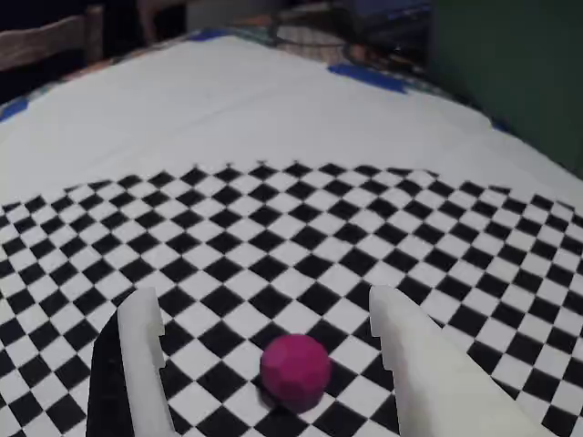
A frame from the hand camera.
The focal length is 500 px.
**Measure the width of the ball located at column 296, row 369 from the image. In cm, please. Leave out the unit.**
3.4

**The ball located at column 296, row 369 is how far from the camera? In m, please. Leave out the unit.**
0.214

